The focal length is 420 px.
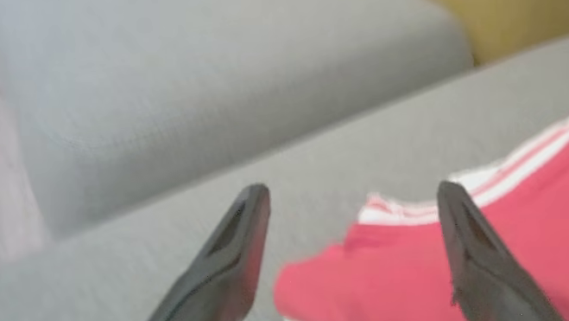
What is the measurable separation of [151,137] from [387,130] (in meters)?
0.23

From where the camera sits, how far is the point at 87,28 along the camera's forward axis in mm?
609

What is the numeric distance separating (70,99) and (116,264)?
297mm

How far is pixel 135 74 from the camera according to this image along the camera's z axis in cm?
47.2

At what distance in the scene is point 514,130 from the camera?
26.0cm

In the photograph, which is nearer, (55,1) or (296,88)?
(296,88)

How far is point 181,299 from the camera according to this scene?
2.93 inches

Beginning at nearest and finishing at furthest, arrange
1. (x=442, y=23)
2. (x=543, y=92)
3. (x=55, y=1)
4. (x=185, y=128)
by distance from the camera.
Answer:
(x=543, y=92) < (x=185, y=128) < (x=442, y=23) < (x=55, y=1)

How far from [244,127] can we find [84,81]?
0.616 ft

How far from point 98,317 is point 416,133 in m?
0.21

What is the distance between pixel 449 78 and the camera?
56.2 cm

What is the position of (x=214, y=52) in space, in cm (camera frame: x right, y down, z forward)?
(-7.6, -12.0, 48.8)

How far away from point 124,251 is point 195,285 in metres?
0.18

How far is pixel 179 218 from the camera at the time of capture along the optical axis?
10.08 inches

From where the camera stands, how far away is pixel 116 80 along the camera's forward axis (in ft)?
1.55

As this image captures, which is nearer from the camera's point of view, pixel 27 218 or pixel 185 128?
pixel 185 128

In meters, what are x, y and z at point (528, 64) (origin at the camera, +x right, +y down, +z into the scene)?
(0.218, -0.087, 0.349)

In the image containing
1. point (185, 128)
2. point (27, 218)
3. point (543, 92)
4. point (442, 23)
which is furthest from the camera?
point (27, 218)

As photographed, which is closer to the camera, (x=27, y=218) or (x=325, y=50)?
(x=325, y=50)

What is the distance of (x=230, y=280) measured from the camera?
78mm

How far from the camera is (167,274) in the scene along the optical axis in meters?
0.21

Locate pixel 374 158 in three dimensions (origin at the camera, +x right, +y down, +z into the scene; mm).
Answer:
(57, -1, 263)

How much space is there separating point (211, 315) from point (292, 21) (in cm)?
50.7
